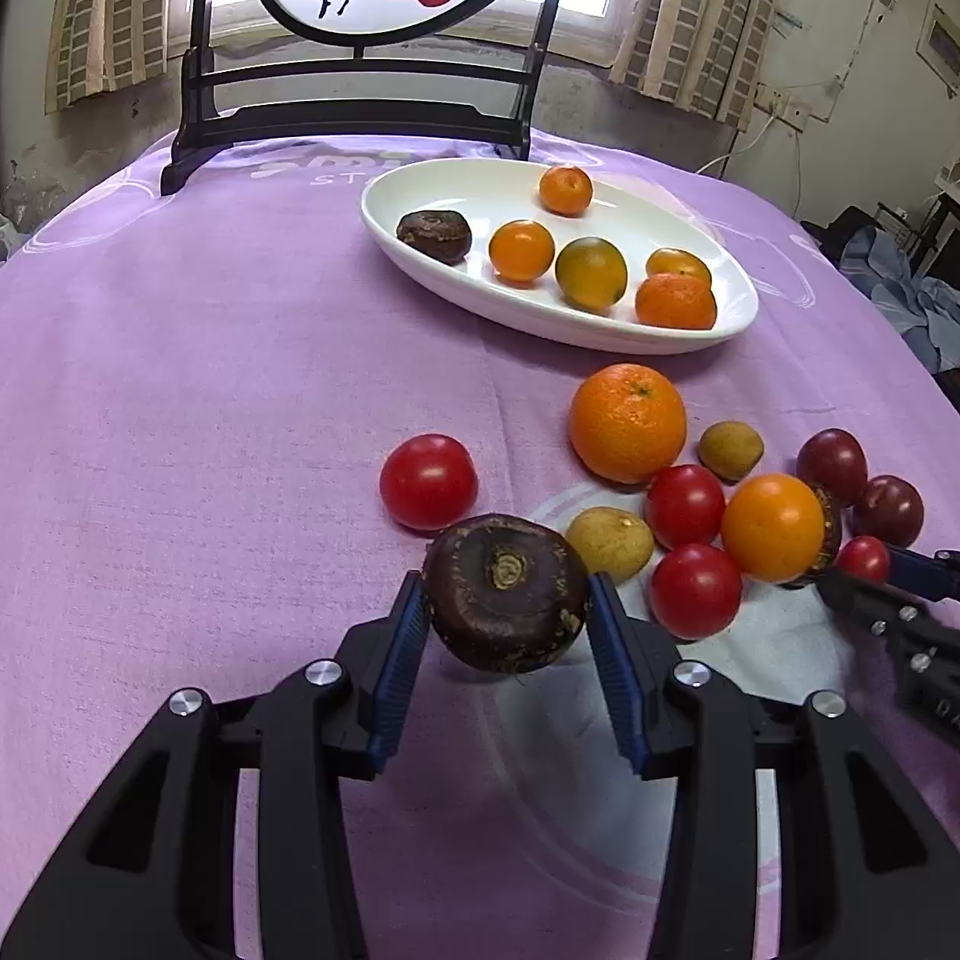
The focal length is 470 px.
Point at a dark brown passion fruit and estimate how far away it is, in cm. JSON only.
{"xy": [507, 593], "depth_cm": 11.0}
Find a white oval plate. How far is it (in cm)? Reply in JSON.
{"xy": [667, 341], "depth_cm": 19.4}
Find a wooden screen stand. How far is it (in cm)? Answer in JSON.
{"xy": [353, 119], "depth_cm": 35.4}
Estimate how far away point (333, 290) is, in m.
0.223
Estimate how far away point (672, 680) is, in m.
0.075
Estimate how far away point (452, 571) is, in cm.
11.1
